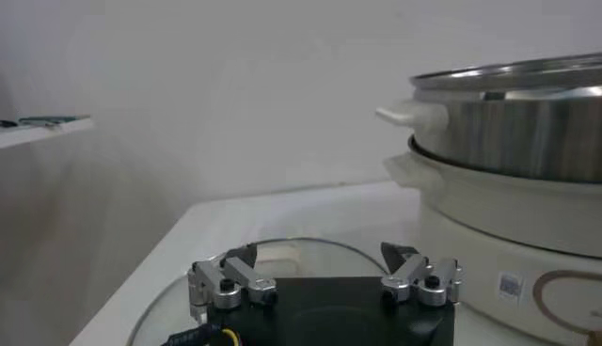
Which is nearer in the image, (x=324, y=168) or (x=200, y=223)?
(x=200, y=223)

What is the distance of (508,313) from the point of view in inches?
10.18

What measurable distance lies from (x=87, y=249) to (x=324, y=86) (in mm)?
708

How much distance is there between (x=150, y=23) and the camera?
1.981 feet

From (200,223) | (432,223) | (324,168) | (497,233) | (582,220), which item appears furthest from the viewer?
(324,168)

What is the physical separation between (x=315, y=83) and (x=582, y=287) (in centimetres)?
51.5

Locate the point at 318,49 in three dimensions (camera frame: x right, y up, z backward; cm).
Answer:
(3.4, 25.1, -60.4)

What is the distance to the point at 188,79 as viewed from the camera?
0.63 metres

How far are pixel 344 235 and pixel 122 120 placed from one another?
0.54 metres

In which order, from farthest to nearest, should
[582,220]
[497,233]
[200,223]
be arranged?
[200,223], [497,233], [582,220]

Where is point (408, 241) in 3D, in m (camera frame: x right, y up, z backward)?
(0.150, -0.088, -0.433)

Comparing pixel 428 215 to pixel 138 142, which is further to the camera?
pixel 138 142

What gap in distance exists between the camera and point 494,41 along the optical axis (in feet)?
1.92

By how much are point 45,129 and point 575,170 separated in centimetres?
61.8

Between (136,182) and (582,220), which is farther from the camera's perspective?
(136,182)

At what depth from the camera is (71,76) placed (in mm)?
642

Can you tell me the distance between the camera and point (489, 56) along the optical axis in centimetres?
59.2

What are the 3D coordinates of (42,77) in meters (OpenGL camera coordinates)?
(-0.542, 0.211, -0.645)

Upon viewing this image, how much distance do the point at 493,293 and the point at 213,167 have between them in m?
0.57

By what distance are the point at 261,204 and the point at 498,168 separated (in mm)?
473

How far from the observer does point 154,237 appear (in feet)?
2.48

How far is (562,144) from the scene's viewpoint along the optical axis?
208mm

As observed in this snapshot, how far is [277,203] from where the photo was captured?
63.8cm
